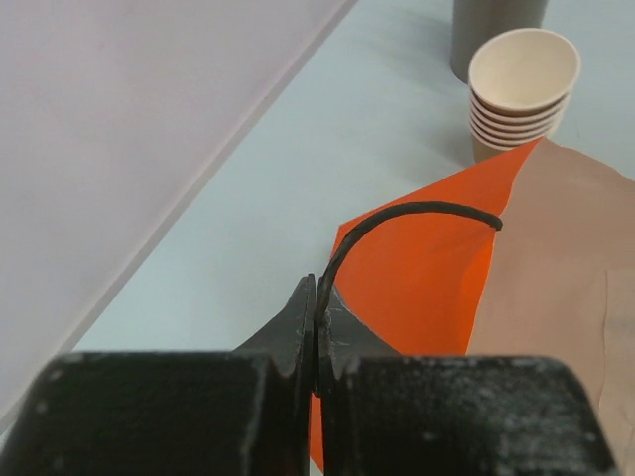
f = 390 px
How far apart, point to point, are the point at (145, 307) and the point at (325, 151)? In cm, please. Format: JSON
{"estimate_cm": 33.8}
The point at (148, 139) from the point at (52, 55), distance? In cm, please. Format: JSON
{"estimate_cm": 14.2}
depth from camera for the point at (84, 271)
In cm, please. Format: JSON
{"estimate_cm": 53.9}
The point at (325, 151) is it farther from camera than the point at (52, 55)? Format: JSON
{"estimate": true}
Quick check: how far is the point at (94, 316) from the point at (84, 271)? In cm, please. Format: JSON
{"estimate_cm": 7.7}
what is distance of the point at (145, 307) to the camera
In cm, please. Format: JSON
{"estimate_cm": 54.5}
How far away from the viewer does the point at (367, 172) sit? In cm, please. Format: JSON
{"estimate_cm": 52.1}
